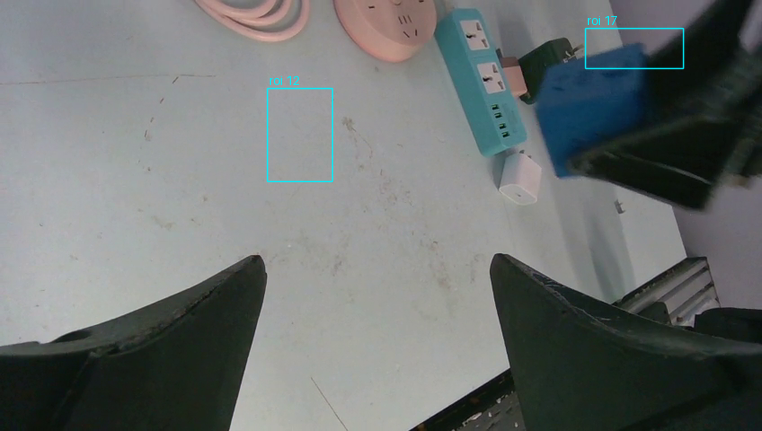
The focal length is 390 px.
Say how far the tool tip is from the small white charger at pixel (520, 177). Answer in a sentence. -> The small white charger at pixel (520, 177) lies roughly 12.2 inches from the fingertips.
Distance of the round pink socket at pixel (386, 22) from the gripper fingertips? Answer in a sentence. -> The separation between the fingertips and the round pink socket at pixel (386, 22) measures 11.1 inches.
